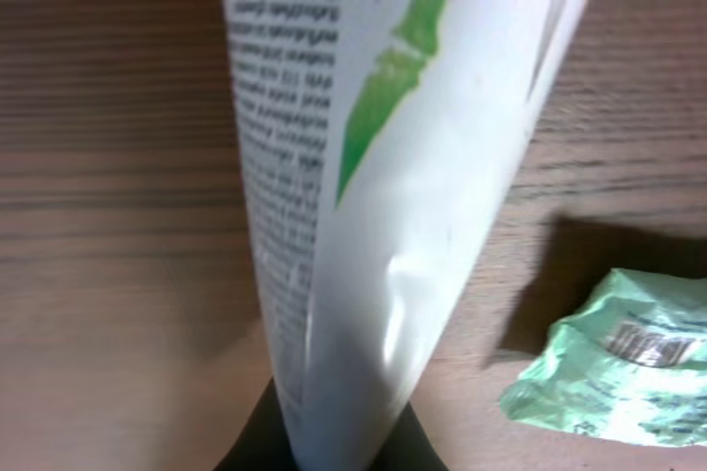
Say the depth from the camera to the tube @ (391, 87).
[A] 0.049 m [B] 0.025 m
[A] 0.049 m
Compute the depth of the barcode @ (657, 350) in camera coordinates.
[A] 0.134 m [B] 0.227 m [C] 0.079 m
[A] 0.134 m
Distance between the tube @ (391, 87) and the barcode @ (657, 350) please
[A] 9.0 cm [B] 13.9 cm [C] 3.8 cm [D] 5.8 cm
[B] 13.9 cm
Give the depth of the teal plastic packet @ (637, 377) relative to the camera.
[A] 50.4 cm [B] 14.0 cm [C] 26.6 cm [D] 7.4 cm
[B] 14.0 cm
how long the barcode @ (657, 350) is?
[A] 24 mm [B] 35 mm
[A] 24 mm
